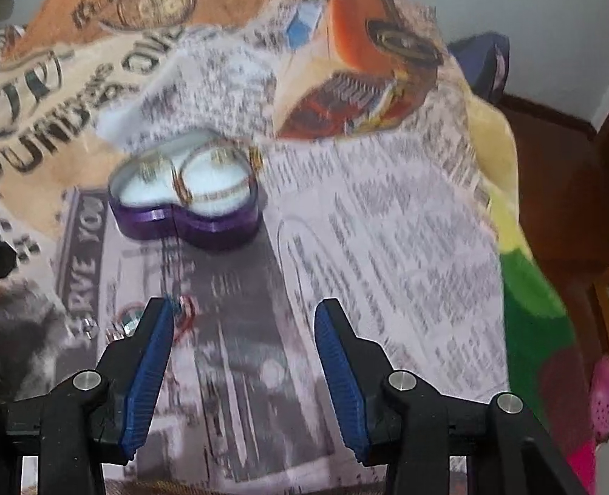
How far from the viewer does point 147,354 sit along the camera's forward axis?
8.6 centimetres

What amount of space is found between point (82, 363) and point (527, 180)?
5.176ft

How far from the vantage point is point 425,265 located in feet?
0.800

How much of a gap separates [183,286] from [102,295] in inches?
2.01

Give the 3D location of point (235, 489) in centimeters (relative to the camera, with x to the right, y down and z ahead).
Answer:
(-2.6, 11.0, 14.2)

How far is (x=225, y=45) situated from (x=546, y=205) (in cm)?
138.8

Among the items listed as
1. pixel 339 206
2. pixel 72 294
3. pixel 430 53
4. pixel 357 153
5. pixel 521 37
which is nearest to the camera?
pixel 72 294

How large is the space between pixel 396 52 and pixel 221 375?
1.836 ft

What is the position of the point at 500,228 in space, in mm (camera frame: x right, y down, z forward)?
(166, -12, 286)

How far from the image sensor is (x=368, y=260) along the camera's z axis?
24.0 cm

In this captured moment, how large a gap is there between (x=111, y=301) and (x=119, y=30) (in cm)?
46.2

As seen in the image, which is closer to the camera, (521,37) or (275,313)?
(275,313)

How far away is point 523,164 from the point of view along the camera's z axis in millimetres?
1368

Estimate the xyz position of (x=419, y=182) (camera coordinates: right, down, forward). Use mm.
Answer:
(95, -51, 294)

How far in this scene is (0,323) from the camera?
0.497 ft

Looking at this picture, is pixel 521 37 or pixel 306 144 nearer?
pixel 306 144

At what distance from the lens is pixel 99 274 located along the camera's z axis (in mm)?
211

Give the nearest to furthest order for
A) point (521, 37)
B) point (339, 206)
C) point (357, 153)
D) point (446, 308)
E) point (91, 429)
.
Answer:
1. point (91, 429)
2. point (446, 308)
3. point (339, 206)
4. point (357, 153)
5. point (521, 37)

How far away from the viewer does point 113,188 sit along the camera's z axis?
8.77 inches

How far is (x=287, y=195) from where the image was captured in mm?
274

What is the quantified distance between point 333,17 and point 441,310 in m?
0.579

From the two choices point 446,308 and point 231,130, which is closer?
point 446,308

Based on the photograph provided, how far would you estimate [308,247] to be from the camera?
0.800ft
